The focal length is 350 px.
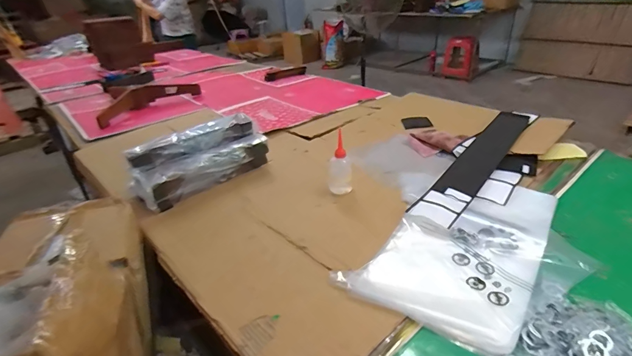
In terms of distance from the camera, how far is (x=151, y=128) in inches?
56.52

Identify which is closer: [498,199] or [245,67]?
[498,199]

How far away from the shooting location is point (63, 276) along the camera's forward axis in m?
0.501

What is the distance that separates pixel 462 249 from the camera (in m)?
0.723

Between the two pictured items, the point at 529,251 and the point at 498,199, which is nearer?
the point at 529,251

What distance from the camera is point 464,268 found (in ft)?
2.233

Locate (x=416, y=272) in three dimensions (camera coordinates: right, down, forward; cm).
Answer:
(19.1, 18.1, 67.8)

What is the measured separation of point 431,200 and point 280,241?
36.1 cm

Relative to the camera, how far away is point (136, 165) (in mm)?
878

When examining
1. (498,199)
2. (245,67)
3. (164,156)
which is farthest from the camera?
(245,67)

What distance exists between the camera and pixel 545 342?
0.531 m

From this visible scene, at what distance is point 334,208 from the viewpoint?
2.912 ft

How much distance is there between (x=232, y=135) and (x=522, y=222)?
2.511ft

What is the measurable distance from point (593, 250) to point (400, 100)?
2.880 feet

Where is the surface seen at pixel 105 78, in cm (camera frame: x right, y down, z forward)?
(-107.4, -50.5, 181.1)

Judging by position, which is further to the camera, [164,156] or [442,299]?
[164,156]

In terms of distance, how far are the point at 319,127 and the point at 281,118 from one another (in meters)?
0.201

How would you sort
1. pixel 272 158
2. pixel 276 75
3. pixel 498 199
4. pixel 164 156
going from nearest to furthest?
1. pixel 498 199
2. pixel 164 156
3. pixel 272 158
4. pixel 276 75

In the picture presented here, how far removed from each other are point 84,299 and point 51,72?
2.366m

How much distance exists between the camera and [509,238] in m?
0.730

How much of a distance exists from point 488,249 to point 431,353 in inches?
10.51

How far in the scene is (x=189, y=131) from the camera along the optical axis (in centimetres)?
95.7

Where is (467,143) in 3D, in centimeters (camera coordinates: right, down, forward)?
(44.7, -10.1, 104.3)
